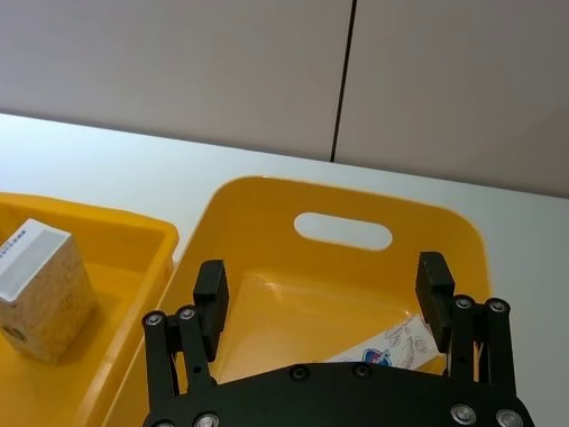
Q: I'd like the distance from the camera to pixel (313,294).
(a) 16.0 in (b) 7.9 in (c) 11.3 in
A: a
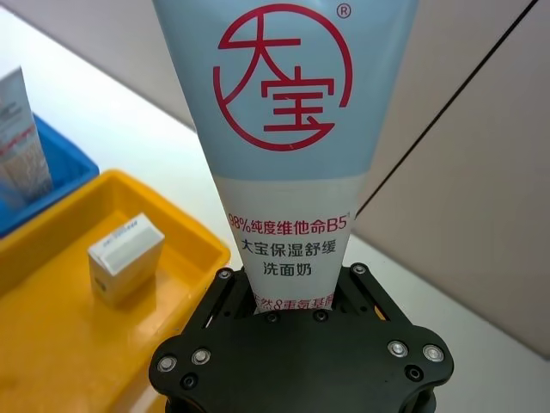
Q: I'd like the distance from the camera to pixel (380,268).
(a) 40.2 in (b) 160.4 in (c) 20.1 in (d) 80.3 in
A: c
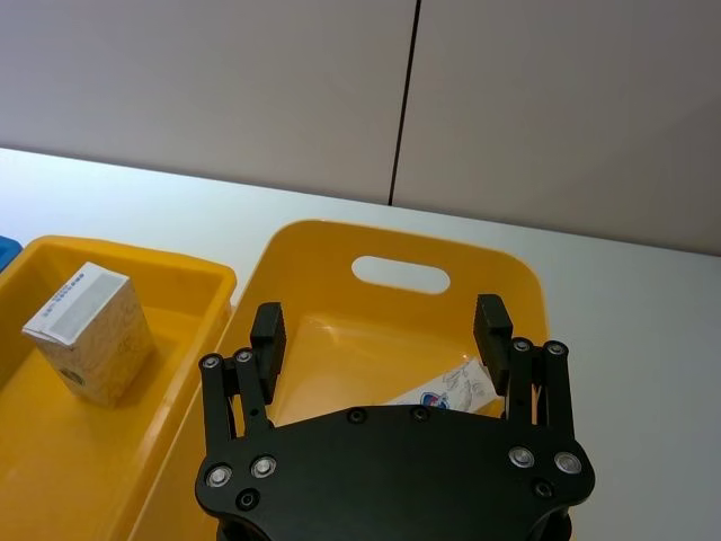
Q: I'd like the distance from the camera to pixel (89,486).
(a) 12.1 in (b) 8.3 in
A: a
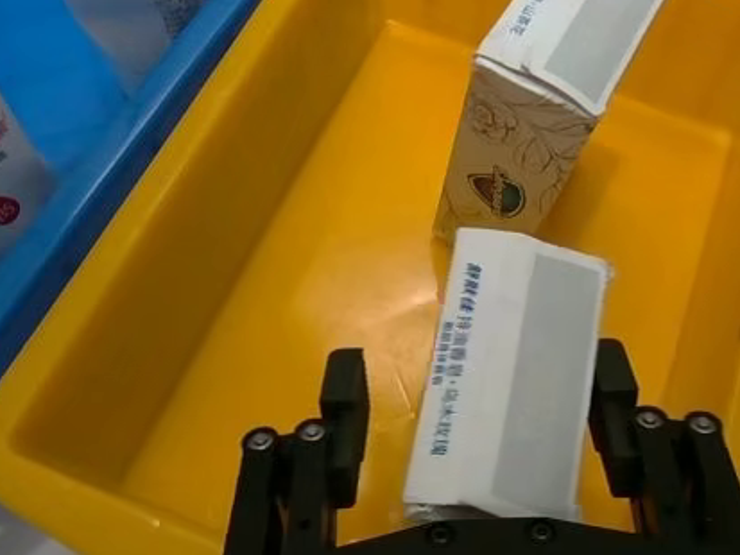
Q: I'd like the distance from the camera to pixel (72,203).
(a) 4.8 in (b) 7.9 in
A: b
